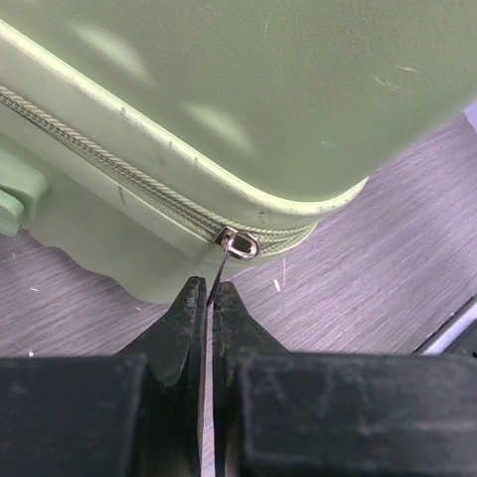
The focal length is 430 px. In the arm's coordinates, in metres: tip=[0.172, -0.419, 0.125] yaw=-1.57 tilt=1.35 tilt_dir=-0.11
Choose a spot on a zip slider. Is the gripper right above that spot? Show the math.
Zip slider: at (239, 243)
Spot straight below the gripper: (207, 292)
Error right in the image ≈ -0.003 m
Error up in the image ≈ 0.006 m
Image right, in the arm's axes = (cos(yaw), sin(yaw)) = (cos(-1.57), sin(-1.57)) = (0.001, -1.000)
Image up, in the arm's axes = (-sin(yaw), cos(yaw)) = (1.000, 0.001)
Move = error right × image right + error up × image up = -0.003 × (0.001, -1.000) + 0.006 × (1.000, 0.001) = (0.006, 0.003) m
Goal = tip + move = (0.172, -0.419) + (0.006, 0.003) = (0.178, -0.416) m
Distance to move = √(0.006² + 0.003²) = 0.007 m
Lined up (within 0.02 m)? 0.007 < 0.02, so yes
